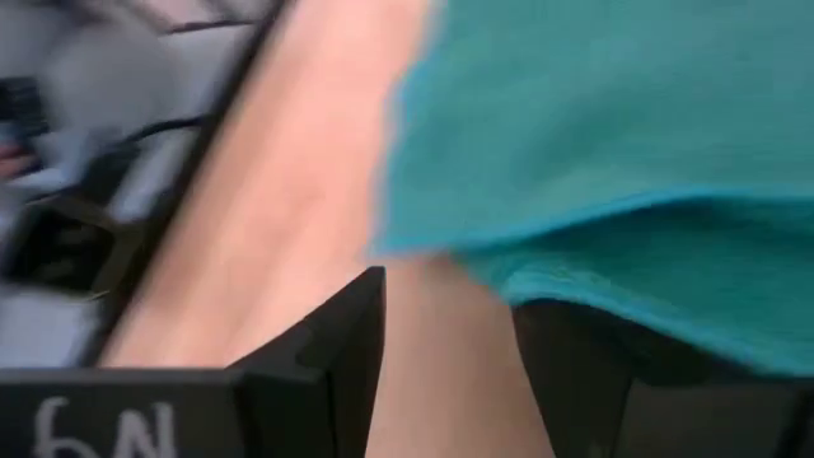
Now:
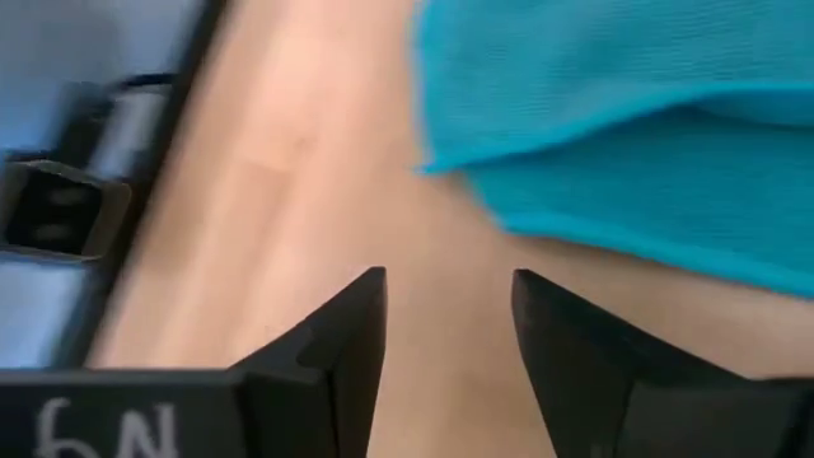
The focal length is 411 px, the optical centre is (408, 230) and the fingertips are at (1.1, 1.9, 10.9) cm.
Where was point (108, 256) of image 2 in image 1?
[114, 295]
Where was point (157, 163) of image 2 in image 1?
[173, 207]
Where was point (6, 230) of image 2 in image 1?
[13, 266]
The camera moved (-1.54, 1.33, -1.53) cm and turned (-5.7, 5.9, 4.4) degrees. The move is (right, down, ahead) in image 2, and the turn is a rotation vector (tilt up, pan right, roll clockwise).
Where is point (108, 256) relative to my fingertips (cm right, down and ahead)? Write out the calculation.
In image 1: (114, 295)
Lens distortion: small
With the camera's turn undone = (114, 295) rotated by (5.7, -5.9, -4.4) degrees = (55, 283)
Parallax in x = 55 - 108 = -53 px
Pixels from centre = 55 - 408 = -353 px
Depth = (focal length × move right - pixels from centre × move ahead) / parallax = (411 × (-1.54) - (-353) × (-1.53)) / (-53) = (-632.94 - 540.09) / (-53) = -1173.03 / (-53) = 22.1 cm
Right of the camera ≈ -16.3 cm
Down from the camera ≈ 1.4 cm
Offset = (right, down, depth) - fingertips = (-16.3, 1.4, 22.1) - (1.1, 1.9, 10.9) = (-17.4, -0.5, 11.2) cm
If I closed now, would that point be between the fingertips? no
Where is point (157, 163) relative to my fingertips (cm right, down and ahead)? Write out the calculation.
In image 1: (173, 207)
Lens distortion: small
With the camera's turn undone = (173, 207) rotated by (5.7, -5.9, -4.4) degrees = (108, 184)
Parallax in x = 108 - 157 = -49 px
Pixels from centre = 108 - 408 = -300 px
Depth = (focal length × move right - pixels from centre × move ahead) / parallax = (411 × (-1.54) - (-300) × (-1.53)) / (-49) = (-632.94 - 459) / (-49) = -1091.94 / (-49) = 22.3 cm
Right of the camera = (x - centre x) × depth / focal length = (157 - 408) × 22.3 / 411 = -13.6 cm
Down from the camera = (y - centre y) × depth / focal length = (163 - 230) × 22.3 / 411 = -3.6 cm
Offset = (right, down, depth) - fingertips = (-13.6, -3.6, 22.3) - (1.1, 1.9, 10.9) = (-14.7, -5.5, 11.4) cm
If I closed now, would that point be between the fingertips? no
